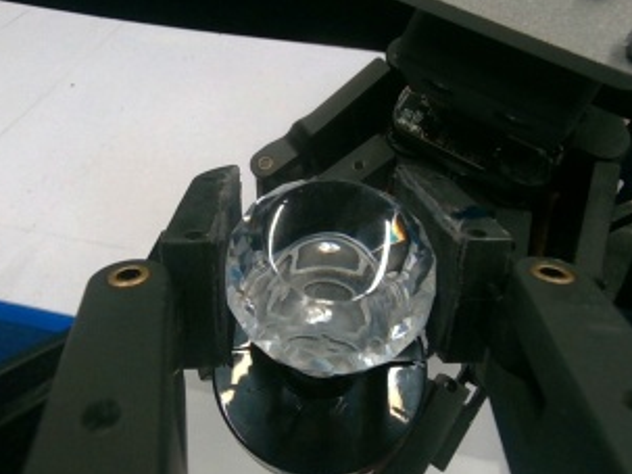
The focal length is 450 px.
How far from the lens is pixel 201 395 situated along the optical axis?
7.95 inches

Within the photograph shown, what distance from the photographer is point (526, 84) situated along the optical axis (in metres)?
0.101

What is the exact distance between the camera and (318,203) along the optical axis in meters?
0.092

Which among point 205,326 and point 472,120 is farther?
point 472,120

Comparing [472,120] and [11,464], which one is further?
[472,120]

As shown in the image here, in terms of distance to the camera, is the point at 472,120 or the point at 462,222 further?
the point at 472,120

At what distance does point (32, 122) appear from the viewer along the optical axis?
1.069 feet

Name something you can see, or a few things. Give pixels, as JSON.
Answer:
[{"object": "clear faceted knob", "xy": [330, 282]}]

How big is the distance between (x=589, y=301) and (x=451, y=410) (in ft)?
0.198

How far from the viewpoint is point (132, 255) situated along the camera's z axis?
251 mm

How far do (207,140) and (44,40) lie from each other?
0.226m

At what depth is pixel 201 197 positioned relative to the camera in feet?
0.309

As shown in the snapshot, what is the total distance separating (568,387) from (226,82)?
1.223 feet

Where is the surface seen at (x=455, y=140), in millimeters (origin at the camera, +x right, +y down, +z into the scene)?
(39, -27, 129)

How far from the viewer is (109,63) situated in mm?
390

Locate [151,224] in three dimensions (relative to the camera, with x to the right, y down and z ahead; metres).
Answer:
(-0.099, -0.008, 0.268)

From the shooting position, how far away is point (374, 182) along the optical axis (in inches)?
5.55
